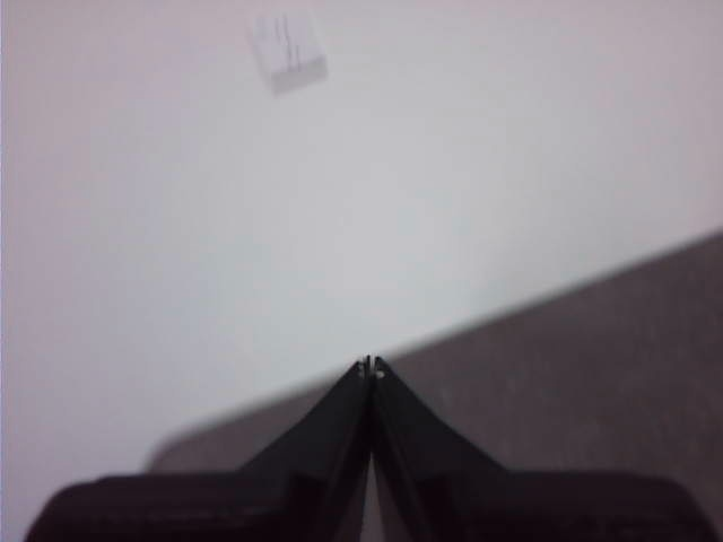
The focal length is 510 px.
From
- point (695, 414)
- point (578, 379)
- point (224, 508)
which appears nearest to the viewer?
point (224, 508)

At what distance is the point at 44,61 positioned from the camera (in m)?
0.730

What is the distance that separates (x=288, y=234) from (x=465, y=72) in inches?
14.23

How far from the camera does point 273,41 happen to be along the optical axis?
0.742 m

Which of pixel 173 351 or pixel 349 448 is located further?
pixel 173 351

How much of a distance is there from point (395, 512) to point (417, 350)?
748mm

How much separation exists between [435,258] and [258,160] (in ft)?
1.030

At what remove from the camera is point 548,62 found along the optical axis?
77.9 cm

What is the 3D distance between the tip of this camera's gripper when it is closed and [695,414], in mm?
481

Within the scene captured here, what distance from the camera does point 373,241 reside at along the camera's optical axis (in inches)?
31.80

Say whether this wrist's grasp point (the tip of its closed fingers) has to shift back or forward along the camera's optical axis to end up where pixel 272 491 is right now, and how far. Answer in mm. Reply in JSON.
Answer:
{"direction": "back", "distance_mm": 77}

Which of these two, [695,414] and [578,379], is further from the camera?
[578,379]

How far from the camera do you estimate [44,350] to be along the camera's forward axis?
2.619 ft

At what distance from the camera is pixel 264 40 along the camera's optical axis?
741 millimetres

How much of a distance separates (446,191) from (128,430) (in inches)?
25.14

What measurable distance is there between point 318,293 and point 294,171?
7.61 inches

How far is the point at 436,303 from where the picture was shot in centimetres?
84.0

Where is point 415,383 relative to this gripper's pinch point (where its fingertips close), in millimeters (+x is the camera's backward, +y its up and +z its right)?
(-606, -134, 66)

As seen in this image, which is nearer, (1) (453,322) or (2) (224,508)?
(2) (224,508)

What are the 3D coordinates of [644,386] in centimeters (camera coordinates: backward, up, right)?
(-55.6, -12.4, 29.6)

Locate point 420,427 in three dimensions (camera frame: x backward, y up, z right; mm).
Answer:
(-94, -28, 9)

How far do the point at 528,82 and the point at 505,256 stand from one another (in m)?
0.269

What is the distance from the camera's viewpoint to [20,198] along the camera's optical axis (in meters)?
0.759

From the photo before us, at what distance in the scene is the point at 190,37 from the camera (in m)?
0.737

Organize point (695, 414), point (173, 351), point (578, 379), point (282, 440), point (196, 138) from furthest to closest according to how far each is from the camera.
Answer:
1. point (173, 351)
2. point (196, 138)
3. point (578, 379)
4. point (695, 414)
5. point (282, 440)

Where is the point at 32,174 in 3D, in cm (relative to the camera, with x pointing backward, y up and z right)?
(-75.4, 14.3, -49.4)

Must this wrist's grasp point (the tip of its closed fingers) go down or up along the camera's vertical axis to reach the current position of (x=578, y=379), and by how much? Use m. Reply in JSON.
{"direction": "down", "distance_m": 0.101}
